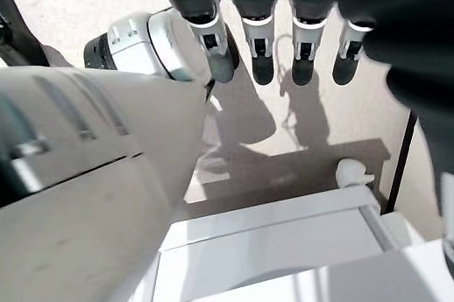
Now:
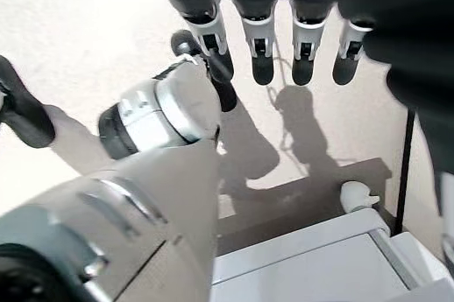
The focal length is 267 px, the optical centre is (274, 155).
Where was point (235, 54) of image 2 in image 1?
hidden
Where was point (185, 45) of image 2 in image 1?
out of view
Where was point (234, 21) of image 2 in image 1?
out of view
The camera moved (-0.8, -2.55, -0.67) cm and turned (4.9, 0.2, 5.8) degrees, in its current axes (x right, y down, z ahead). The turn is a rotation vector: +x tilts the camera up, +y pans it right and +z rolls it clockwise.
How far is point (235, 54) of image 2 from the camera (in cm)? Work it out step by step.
Same point in image 1: hidden, so can't triangulate
Depth by eye ≈ 63.4 cm
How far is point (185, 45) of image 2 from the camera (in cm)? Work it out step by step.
Same point in image 1: out of view, so can't triangulate
Depth by eye ≈ 53.2 cm
